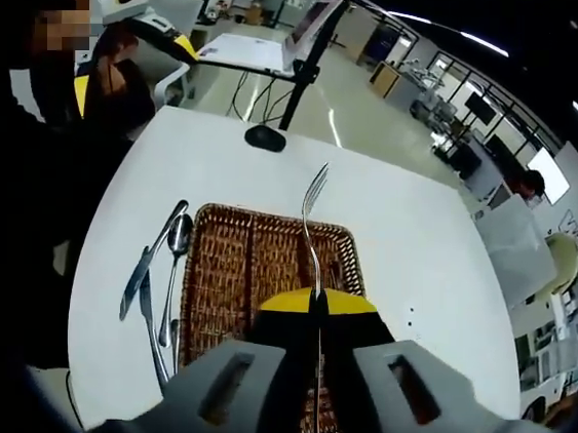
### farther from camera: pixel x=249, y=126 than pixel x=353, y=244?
yes

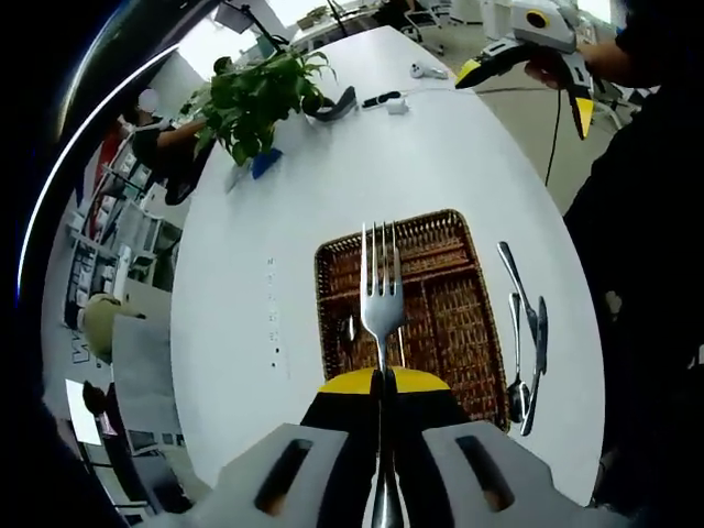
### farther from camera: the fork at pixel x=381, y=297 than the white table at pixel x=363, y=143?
no

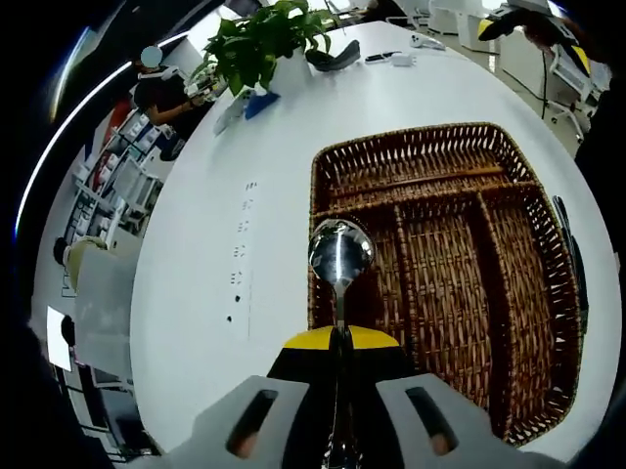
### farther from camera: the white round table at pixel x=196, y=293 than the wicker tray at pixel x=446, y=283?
yes

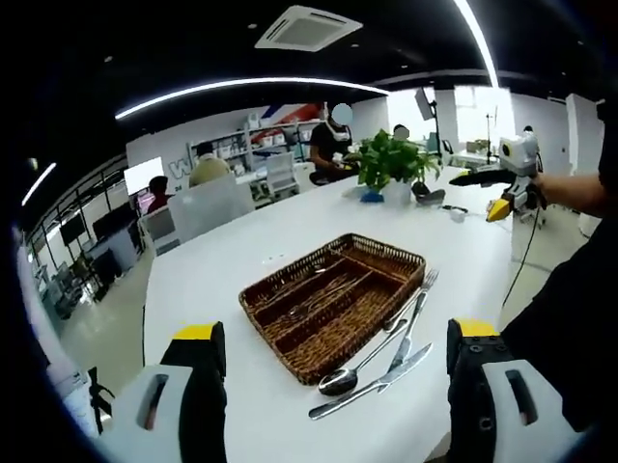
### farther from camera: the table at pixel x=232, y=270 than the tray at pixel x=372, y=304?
yes

